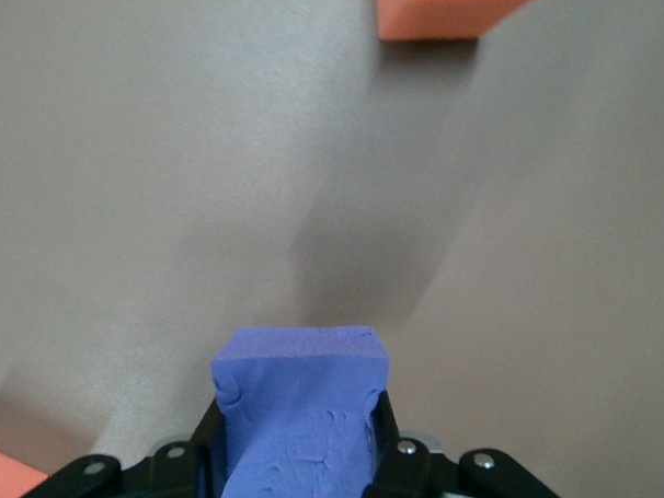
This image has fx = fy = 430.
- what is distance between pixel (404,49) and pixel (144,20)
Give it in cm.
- 14.0 centimeters
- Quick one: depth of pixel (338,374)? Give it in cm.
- 13.4 centimeters
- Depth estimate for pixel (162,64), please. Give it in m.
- 0.225 meters
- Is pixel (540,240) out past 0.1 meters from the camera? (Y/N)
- Y
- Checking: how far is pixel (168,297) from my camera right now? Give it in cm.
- 24.4 centimeters
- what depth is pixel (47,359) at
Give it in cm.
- 24.2 centimeters
